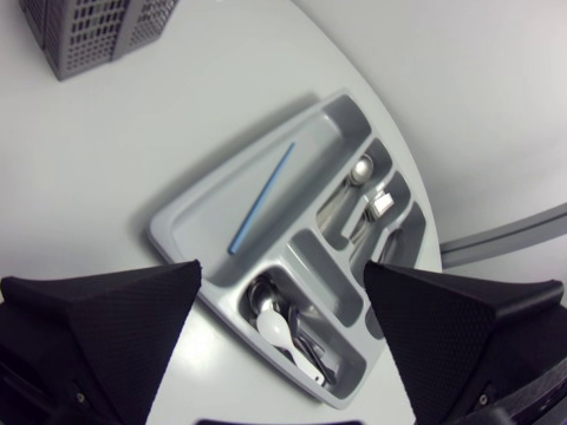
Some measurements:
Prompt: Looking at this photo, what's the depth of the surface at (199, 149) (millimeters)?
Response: Looks like 261 mm.

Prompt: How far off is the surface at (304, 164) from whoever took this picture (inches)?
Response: It's roughly 13.9 in from the lens.

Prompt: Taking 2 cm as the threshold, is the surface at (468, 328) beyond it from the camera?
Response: yes

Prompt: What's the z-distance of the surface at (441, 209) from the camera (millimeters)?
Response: It's 791 mm away.

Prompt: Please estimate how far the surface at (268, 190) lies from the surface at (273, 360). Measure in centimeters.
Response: ~17.8 cm

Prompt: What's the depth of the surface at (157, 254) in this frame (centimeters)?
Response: 20.8 cm.

